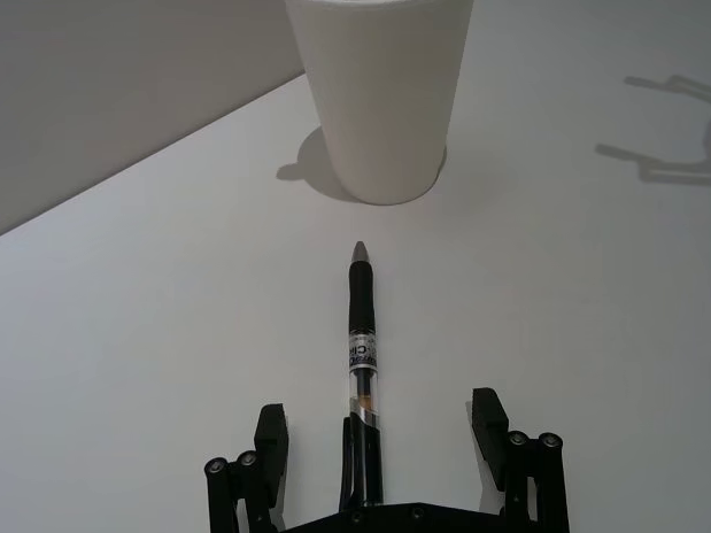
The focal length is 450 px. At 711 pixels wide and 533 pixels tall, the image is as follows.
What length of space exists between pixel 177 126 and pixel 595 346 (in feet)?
0.943

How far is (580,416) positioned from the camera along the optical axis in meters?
0.177

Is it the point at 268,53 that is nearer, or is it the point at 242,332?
the point at 242,332

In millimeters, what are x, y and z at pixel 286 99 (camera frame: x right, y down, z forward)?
(-51, -124, 335)

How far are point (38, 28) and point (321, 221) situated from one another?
0.173m

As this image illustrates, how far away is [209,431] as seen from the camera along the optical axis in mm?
182

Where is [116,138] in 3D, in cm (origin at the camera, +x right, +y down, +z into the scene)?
(-15.2, -8.1, 28.7)

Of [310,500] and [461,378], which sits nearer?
[310,500]

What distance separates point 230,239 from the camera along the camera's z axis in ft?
0.810

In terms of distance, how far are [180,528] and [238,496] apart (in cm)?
3.3

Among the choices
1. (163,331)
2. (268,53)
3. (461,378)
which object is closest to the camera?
(461,378)

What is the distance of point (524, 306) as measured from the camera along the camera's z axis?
210mm

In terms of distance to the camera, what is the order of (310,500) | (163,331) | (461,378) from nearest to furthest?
1. (310,500)
2. (461,378)
3. (163,331)

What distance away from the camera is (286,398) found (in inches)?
7.45

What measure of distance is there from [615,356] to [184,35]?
0.299 meters

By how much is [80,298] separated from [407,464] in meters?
0.177

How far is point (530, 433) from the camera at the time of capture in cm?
17.3

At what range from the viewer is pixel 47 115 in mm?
252

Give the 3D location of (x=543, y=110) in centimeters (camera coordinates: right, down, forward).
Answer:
(12.9, -10.7, 30.6)

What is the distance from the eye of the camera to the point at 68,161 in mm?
273

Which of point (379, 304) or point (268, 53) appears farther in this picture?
point (268, 53)

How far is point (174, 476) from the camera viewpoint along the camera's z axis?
0.565ft

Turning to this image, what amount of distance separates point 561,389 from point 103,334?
0.673 ft
